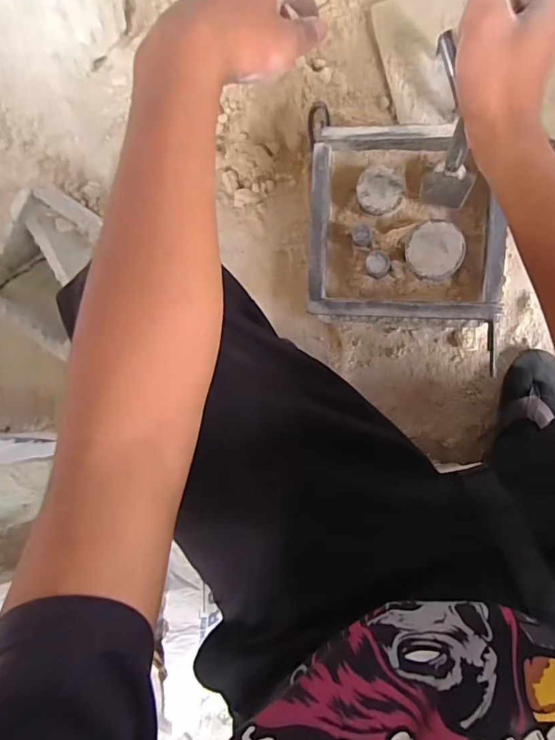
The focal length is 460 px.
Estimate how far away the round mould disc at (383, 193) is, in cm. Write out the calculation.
Endpoints: (380, 165), (380, 216)
Real size ≈ 6.5 cm
Apparent size = 216 - 165 = 51 px
Depth = focal length × real size / apparent size = 460 × 6.5 / 51 = 58.6 cm
